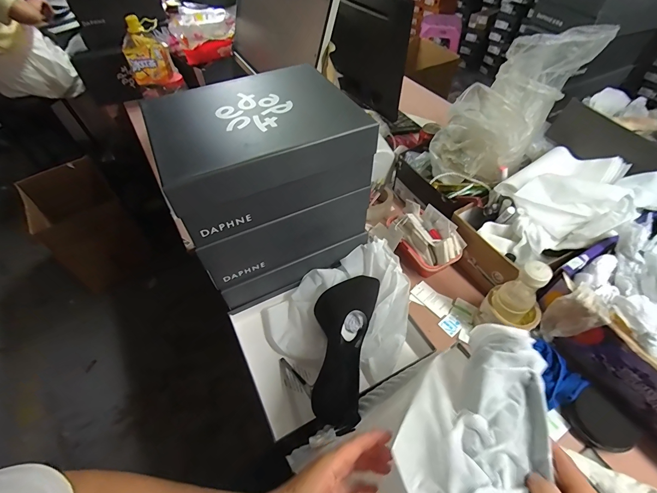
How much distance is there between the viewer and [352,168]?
0.49m

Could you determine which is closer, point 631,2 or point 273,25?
point 631,2

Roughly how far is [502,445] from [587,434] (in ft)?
1.06

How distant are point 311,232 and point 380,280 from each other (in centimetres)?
16.1

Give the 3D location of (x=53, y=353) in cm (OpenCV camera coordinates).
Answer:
(-109.3, 42.6, 127.7)

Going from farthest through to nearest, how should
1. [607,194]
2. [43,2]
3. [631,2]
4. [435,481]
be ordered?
[43,2] > [631,2] > [607,194] > [435,481]

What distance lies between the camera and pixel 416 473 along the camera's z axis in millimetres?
305

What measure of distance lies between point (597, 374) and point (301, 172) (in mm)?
592

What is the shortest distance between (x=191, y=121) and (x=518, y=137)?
607 mm

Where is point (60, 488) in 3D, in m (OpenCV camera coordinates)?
(-0.223, 0.202, 0.267)

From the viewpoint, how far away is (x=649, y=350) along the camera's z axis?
1.461 ft

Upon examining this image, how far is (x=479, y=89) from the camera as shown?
2.345 feet

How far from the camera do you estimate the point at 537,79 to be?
64.6cm

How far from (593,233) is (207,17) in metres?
1.41

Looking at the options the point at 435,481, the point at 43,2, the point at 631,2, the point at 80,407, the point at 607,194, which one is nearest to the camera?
the point at 435,481

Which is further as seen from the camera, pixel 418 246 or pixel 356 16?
pixel 356 16

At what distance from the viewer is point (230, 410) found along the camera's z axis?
117.6 cm

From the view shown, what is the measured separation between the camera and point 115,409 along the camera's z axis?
116.2 cm

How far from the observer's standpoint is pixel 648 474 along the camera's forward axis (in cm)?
46.7

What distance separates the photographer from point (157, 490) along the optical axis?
311mm

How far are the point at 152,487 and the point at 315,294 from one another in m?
0.38

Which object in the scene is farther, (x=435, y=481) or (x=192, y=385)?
(x=192, y=385)

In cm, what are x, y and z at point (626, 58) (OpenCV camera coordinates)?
(79.9, -50.4, 86.1)
